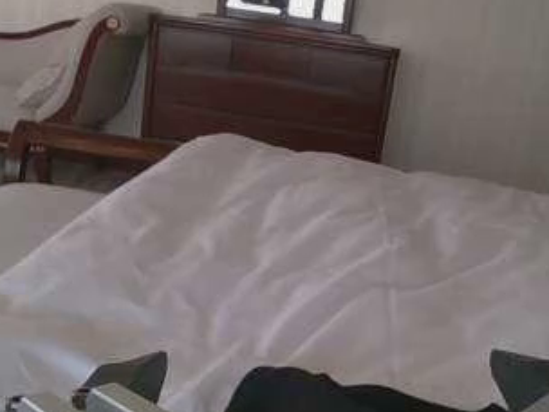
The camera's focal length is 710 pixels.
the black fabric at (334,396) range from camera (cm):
57
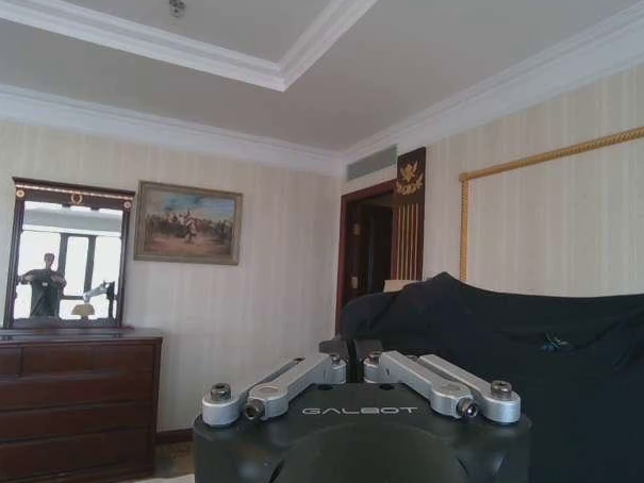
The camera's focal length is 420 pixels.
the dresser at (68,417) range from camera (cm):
242
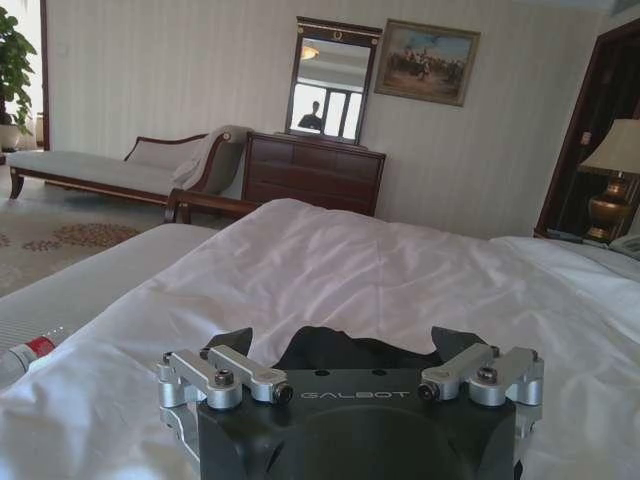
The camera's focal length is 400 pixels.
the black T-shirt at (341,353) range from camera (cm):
54
